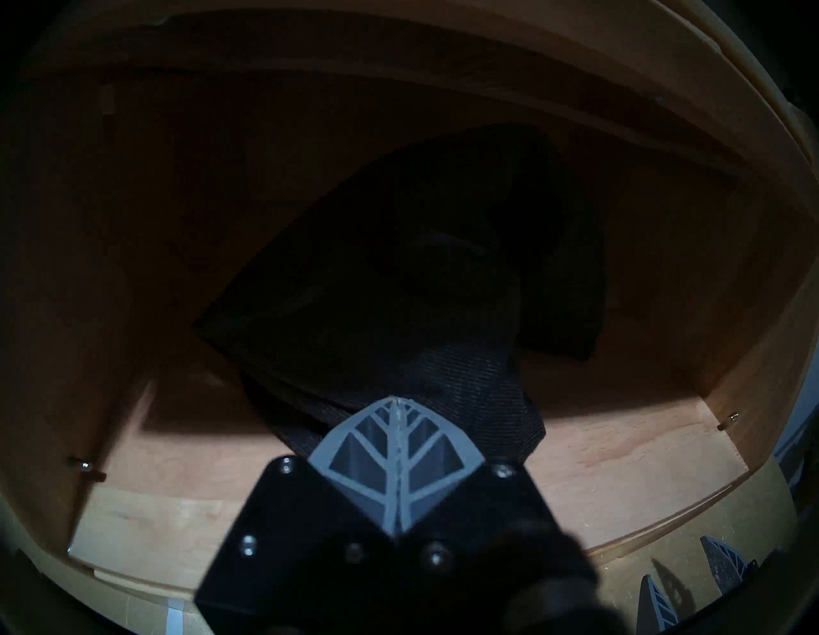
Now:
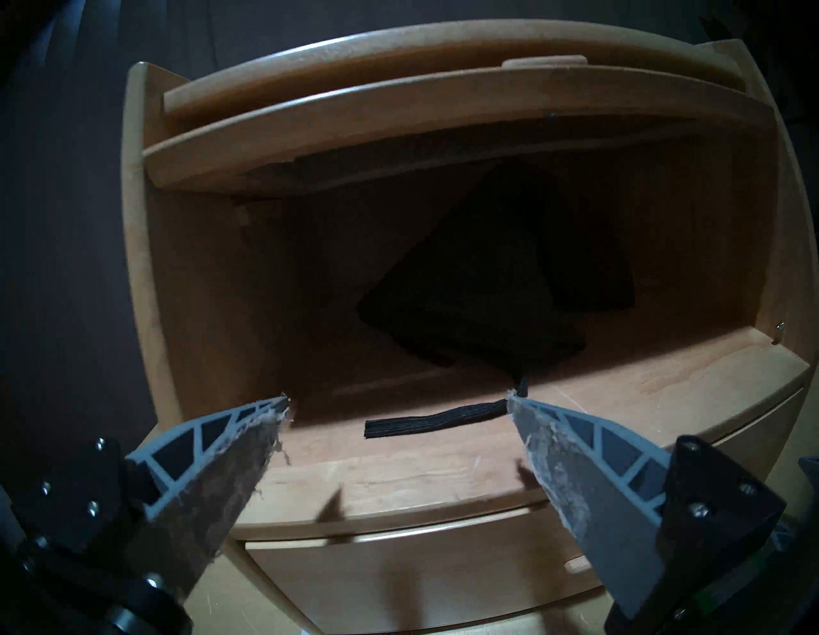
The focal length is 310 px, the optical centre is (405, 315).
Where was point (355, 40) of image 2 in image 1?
out of view
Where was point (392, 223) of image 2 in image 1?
[343, 136]
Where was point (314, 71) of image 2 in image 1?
out of view
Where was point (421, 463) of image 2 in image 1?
hidden
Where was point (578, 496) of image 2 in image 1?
moved
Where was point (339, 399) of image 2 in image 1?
[212, 391]
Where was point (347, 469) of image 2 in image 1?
[206, 517]
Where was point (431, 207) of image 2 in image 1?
[396, 131]
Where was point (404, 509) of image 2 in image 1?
hidden
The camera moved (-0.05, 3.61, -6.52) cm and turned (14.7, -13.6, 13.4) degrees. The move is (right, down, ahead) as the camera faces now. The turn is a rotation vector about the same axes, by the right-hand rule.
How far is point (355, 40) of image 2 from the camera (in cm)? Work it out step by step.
Same point in image 1: out of view, so can't triangulate
Estimated depth ≈ 12.9 cm
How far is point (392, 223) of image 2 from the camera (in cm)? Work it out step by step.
Same point in image 1: (343, 136)
Lens distortion: too large to triangulate
Estimated depth ≈ 43.1 cm
